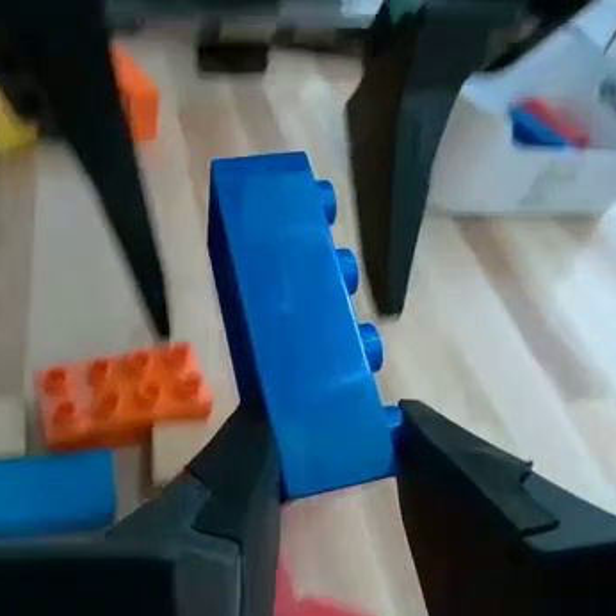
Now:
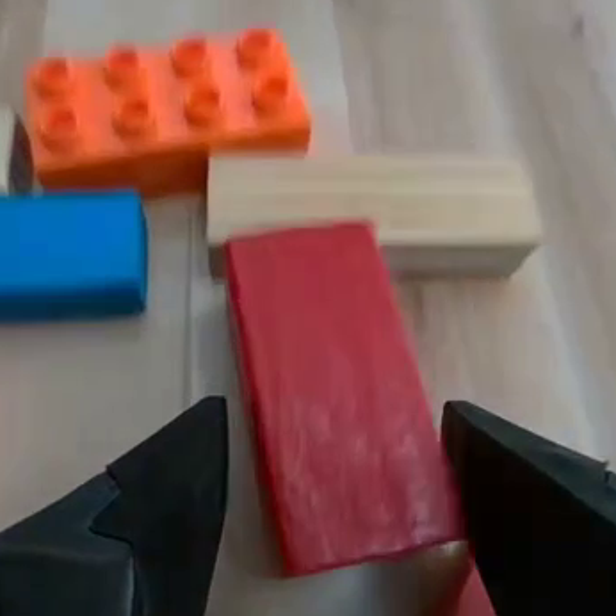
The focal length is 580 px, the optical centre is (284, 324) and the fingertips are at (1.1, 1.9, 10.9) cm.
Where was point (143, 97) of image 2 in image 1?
[113, 391]
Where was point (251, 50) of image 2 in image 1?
[176, 358]
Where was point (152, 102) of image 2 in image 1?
[119, 395]
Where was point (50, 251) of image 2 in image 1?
[59, 494]
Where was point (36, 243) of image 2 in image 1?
[50, 489]
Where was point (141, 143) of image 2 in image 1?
[113, 421]
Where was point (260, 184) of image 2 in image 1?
[185, 441]
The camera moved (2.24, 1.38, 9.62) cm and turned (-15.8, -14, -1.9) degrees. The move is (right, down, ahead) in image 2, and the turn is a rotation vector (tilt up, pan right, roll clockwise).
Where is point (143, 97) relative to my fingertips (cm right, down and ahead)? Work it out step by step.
In image 1: (113, 391)
Lens distortion: small
Without the rotation = (113, 391) rotated by (15.8, 14, 1.9) degrees = (260, 226)
Disparity in y = 226 - 97 = 129 px
Pixels from centre = 226 - 324 = -98 px
Depth = (focal length * move down - pixels from centre * move ahead) / disparity = (580 * 1.38 - (-98) * 9.62) / 129 = (800.4 - (-942.76)) / 129 = 1743.16 / 129 = 13.5 cm
Right of the camera = (x - centre x) * depth / focal length = (143 - 284) * 13.5 / 580 = -3.3 cm
Down from the camera = (y - centre y) * depth / focal length = (97 - 324) * 13.5 / 580 = -5.3 cm
Offset = (right, down, depth) - fingertips = (-3.3, -5.3, 13.5) - (1.1, 1.9, 10.9) = (-4.4, -7.2, 2.6) cm
Is that point where the fingertips would close? no
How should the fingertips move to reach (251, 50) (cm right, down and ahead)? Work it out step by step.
In image 1: (176, 358)
Lens distortion: small
Without the rotation = (176, 358) rotated by (15.8, 14, 1.9) degrees = (321, 195)
Disparity in y = 195 - 50 = 145 px
Pixels from centre = 195 - 324 = -129 px
Depth = (focal length * move down - pixels from centre * move ahead) / disparity = (580 * 1.38 - (-129) * 9.62) / 145 = (800.4 - (-1240.98)) / 145 = 2041.38 / 145 = 14.1 cm
Right of the camera = (x - centre x) * depth / focal length = (251 - 284) * 14.1 / 580 = -0.8 cm
Down from the camera = (y - centre y) * depth / focal length = (50 - 324) * 14.1 / 580 = -6.7 cm
Offset = (right, down, depth) - fingertips = (-0.8, -6.7, 14.1) - (1.1, 1.9, 10.9) = (-1.9, -8.6, 3.2) cm
Is that point where the fingertips would close? no
